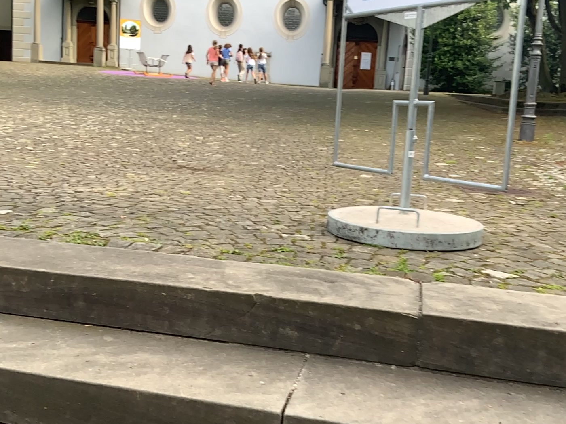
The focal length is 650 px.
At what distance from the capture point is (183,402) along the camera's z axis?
57.6 inches

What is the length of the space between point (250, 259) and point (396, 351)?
699 millimetres

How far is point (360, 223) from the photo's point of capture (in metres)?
2.57

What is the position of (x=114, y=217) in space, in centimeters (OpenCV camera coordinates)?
(-75, 3, 288)

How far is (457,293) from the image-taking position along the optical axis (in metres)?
1.81

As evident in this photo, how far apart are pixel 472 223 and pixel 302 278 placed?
3.29 feet

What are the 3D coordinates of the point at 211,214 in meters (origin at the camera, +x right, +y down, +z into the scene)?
(-0.34, 0.01, 3.10)

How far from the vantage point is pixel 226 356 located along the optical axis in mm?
1708

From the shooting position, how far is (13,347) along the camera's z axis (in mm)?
1662

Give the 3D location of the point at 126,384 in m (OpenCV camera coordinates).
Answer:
(-0.36, 0.40, 1.51)

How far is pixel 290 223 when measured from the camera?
117 inches

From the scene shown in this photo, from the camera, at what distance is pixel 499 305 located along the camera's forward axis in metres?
1.71

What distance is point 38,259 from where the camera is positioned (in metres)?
1.95

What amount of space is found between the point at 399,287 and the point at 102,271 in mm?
865

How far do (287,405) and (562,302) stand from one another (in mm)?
788

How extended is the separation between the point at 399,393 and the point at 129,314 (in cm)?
77

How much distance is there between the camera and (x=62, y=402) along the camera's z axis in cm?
154
